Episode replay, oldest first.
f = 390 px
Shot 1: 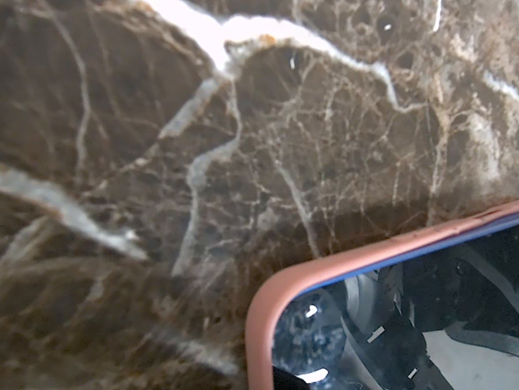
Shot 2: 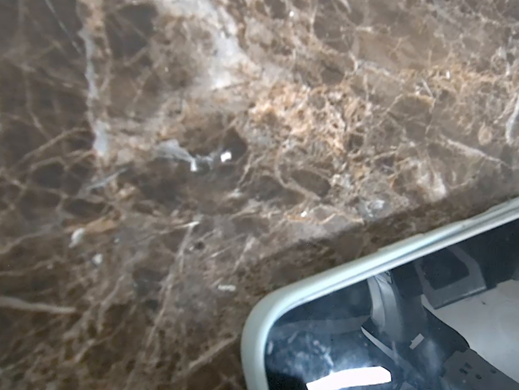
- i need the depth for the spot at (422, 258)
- 11.1 centimetres
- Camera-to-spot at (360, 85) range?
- 12.7 centimetres
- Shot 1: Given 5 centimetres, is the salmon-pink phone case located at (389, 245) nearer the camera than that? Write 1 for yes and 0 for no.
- 0
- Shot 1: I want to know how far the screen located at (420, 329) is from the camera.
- 10.9 centimetres
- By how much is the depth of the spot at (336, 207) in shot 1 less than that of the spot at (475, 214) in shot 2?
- 3.5 centimetres
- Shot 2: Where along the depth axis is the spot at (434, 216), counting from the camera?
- 13.5 centimetres
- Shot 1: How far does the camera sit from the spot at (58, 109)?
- 7.4 centimetres
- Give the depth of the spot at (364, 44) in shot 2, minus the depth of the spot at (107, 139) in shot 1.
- 5.1 centimetres
